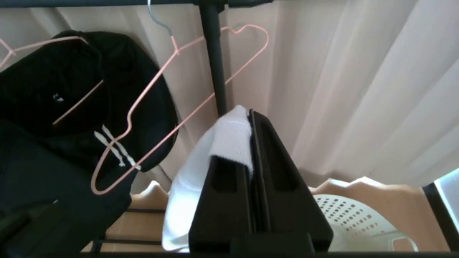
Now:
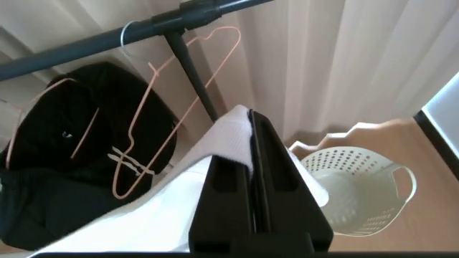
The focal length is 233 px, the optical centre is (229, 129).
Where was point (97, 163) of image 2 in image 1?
[80, 138]
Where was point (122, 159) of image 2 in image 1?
[112, 145]
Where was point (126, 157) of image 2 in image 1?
[116, 143]
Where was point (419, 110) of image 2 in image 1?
[431, 182]
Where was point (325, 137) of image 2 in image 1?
[326, 182]
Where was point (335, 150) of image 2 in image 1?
[335, 198]
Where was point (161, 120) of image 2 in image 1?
[165, 114]
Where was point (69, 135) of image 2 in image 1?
[61, 99]
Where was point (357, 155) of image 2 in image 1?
[357, 211]
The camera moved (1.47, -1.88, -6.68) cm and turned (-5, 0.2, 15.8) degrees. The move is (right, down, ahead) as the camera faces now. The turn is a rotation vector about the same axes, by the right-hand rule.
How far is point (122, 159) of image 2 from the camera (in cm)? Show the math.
Same point in image 1: (112, 145)
Lens distortion: small
With the camera's turn undone = (112, 145) rotated by (5, -0.2, -15.8) degrees = (118, 156)
Shift in x = 118 - 122 = -4 px, too small to triangulate
Depth by eye ≈ 57.2 cm
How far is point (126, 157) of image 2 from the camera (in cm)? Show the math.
Same point in image 1: (116, 143)
Lens distortion: small
With the camera's turn undone = (116, 143) rotated by (5, -0.2, -15.8) degrees = (121, 153)
Shift in x = 121 - 126 = -5 px, too small to triangulate
Depth by eye ≈ 58.1 cm
